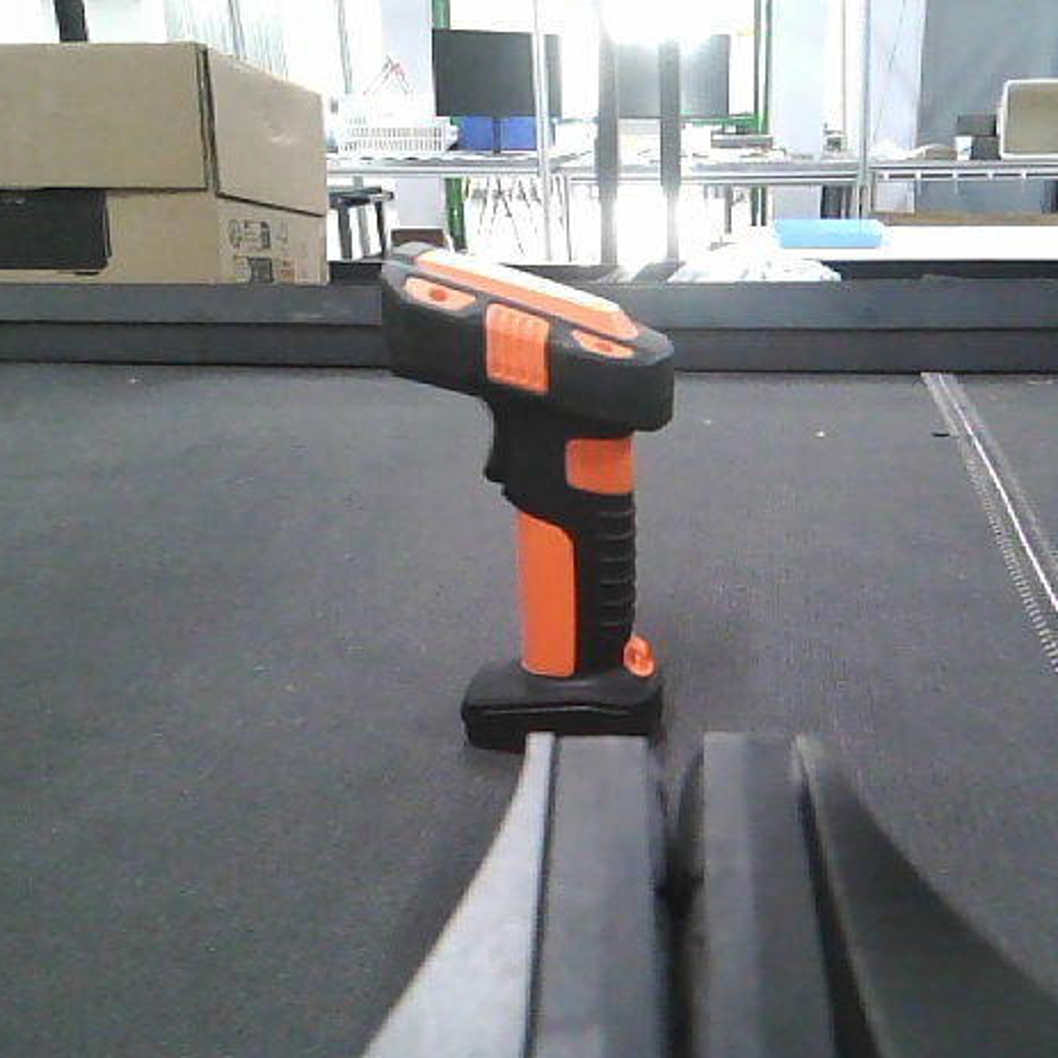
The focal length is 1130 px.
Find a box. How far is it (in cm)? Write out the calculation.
Pixel: (97, 161)
Opposite edges: (134, 44), (134, 279)
Apparent size = 279 − 44 = 235 px
Actual size ≈ 21.6 cm
Depth = focal length × actual size / apparent size = 1130 × 21.6 / 235 = 103.9 cm
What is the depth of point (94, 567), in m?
0.631
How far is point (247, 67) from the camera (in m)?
1.130
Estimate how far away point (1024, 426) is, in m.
0.861
